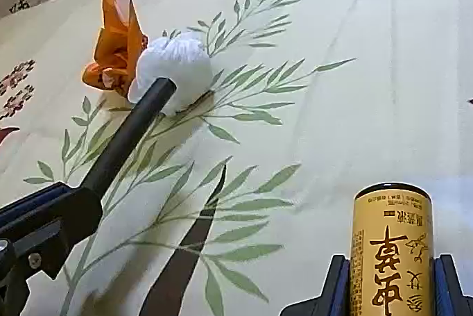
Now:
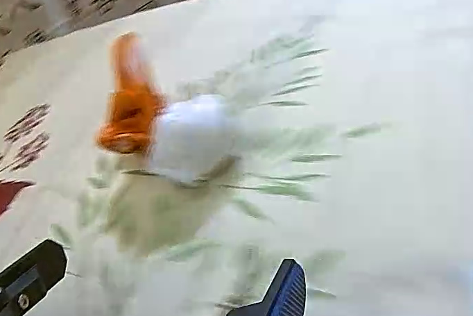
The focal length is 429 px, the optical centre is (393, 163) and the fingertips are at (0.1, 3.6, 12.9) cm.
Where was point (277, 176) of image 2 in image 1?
[248, 105]
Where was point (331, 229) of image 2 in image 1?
[295, 148]
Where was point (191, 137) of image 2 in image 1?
[170, 69]
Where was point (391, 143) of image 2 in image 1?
[357, 76]
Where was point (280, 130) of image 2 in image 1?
[254, 67]
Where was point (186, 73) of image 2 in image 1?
[167, 23]
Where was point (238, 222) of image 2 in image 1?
[209, 145]
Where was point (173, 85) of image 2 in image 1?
[155, 32]
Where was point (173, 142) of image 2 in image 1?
[153, 74]
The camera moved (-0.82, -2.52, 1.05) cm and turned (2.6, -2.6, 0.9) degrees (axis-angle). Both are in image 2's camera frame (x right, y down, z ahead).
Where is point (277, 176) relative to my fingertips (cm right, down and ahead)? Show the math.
Match in image 1: (248, 105)
Lens distortion: small
Corrected for the turn = (248, 105) rotated by (-2.6, 2.6, -0.9) degrees = (269, 127)
Parallax in y = 127 - 176 = -49 px
Pixels from centre = 127 - 163 = -36 px
Depth = (focal length × move down - pixels from centre × move ahead) / parallax = (429 × (-2.52) - (-36) × 1.05) / (-49) = (-1081.08 - (-37.8)) / (-49) = -1043.28 / (-49) = 21.3 cm
Right of the camera ≈ -5.9 cm
Down from the camera ≈ 0.6 cm
From the fingertips = (right, down, depth) - fingertips = (-5.9, 0.6, 21.3) - (0.1, 3.6, 12.9) = (-6.0, -3.0, 8.4) cm
If I closed now, would that point be between the fingertips? no
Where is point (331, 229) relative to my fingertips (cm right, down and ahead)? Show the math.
Match in image 1: (295, 148)
Lens distortion: small
Corrected for the turn = (295, 148) rotated by (-2.6, 2.6, -0.9) degrees = (315, 169)
Parallax in y = 169 - 229 = -60 px
Pixels from centre = 169 - 163 = 6 px
Depth = (focal length × move down - pixels from centre × move ahead) / parallax = (429 × (-2.52) - 6 × 1.05) / (-60) = (-1081.08 - 6.3) / (-60) = -1087.38 / (-60) = 18.1 cm
Right of the camera = (x - centre x) × depth / focal length = (331 - 393) × 18.1 / 429 = -2.6 cm
Down from the camera = (y - centre y) × depth / focal length = (229 - 163) × 18.1 / 429 = 2.8 cm
From the fingertips = (right, down, depth) - fingertips = (-2.6, 2.8, 18.1) - (0.1, 3.6, 12.9) = (-2.7, -0.8, 5.2) cm
If I closed now, would that point be between the fingertips? no
